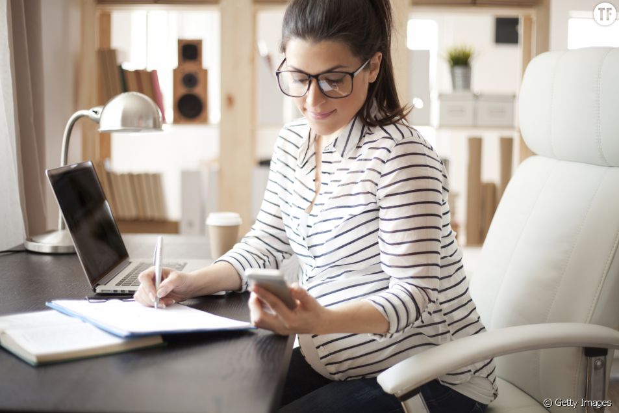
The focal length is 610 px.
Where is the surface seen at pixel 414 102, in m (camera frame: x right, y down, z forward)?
(0.48, -0.47, 2.80)

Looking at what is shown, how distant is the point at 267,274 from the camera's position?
0.77 metres

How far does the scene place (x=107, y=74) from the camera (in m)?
2.79

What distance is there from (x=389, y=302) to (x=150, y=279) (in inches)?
15.9

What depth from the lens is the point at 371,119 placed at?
1.14 m

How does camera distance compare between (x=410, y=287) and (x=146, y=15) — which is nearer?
(x=410, y=287)

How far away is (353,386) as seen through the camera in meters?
1.03

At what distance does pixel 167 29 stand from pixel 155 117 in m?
2.15

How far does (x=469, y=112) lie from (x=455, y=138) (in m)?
1.39

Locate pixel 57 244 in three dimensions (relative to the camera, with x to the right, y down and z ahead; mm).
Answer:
(-629, 96, 1531)

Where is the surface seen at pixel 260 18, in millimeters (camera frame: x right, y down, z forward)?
(-298, -1150, 3760)

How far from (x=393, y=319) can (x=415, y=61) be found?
81.1 inches

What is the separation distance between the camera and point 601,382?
41.7 inches

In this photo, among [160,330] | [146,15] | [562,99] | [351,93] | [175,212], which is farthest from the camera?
[175,212]

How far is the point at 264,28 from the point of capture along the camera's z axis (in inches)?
143

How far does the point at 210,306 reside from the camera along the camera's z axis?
109cm

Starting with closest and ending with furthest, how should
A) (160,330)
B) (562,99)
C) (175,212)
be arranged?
(160,330) → (562,99) → (175,212)

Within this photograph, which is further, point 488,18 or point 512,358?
point 488,18

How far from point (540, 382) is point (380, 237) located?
1.44ft

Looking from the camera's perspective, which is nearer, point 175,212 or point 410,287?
point 410,287

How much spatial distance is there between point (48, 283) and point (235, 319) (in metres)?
0.45

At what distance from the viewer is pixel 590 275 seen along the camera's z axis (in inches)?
45.1

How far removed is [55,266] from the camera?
1.39 m
